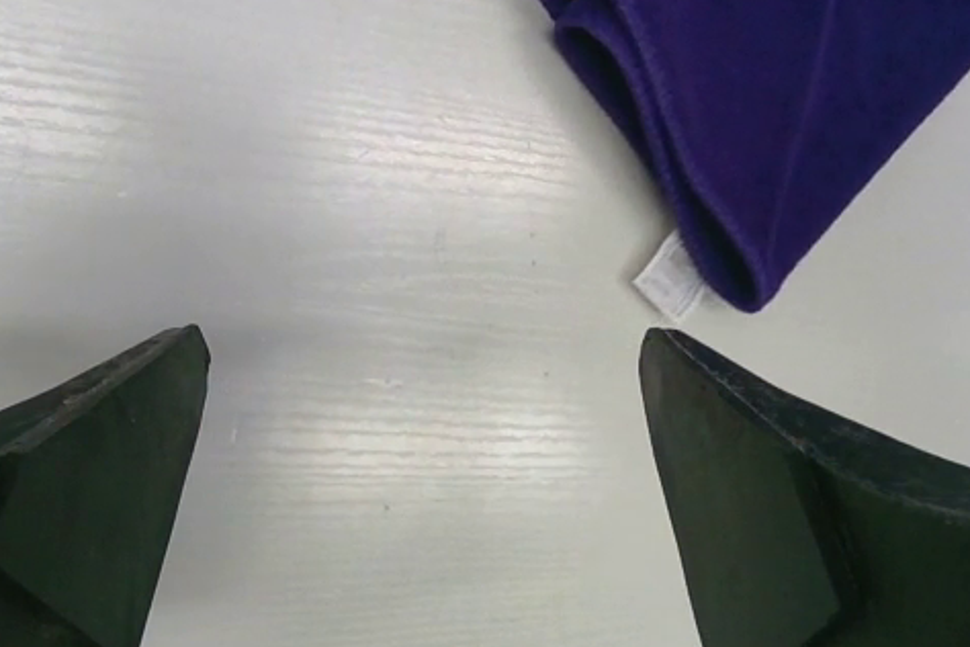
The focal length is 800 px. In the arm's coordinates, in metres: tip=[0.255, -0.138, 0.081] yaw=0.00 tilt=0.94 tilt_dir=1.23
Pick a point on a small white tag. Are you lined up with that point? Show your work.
Small white tag: pixel (664, 279)
Where the gripper would land, going straight down: (319, 315)
Offset right in the picture ≈ 0.116 m
Offset up in the picture ≈ 0.007 m
Picture right, in the arm's axes = (cos(yaw), sin(yaw)) = (cos(0.00), sin(0.00)) = (1.000, 0.000)
Picture up, in the arm's axes = (-sin(yaw), cos(yaw)) = (0.000, 1.000)
Move = offset right × picture right + offset up × picture up = 0.116 × (1.000, 0.000) + 0.007 × (0.000, 1.000) = (0.116, 0.007) m
New position = tip + move = (0.255, -0.138) + (0.116, 0.007) = (0.371, -0.131) m
Distance to move = √(0.116² + 0.007²) = 0.116 m
Lined up (within 0.02 m)? 0.116 ≥ 0.02, so no
